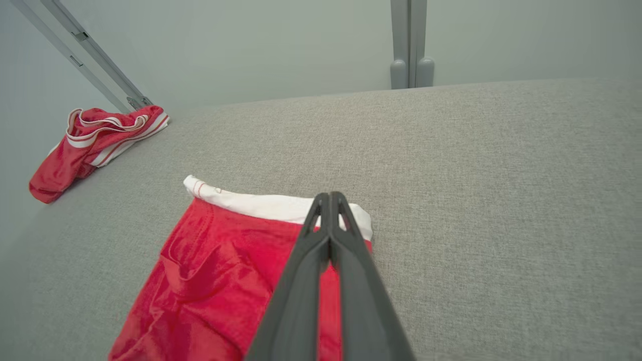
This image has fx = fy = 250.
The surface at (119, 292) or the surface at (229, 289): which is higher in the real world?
the surface at (229, 289)
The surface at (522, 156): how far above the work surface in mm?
about 0 mm
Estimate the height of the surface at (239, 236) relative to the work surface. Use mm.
about 60 mm
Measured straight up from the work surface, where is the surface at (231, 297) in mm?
about 51 mm
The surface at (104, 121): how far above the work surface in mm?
about 49 mm
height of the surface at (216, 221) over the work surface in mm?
about 63 mm
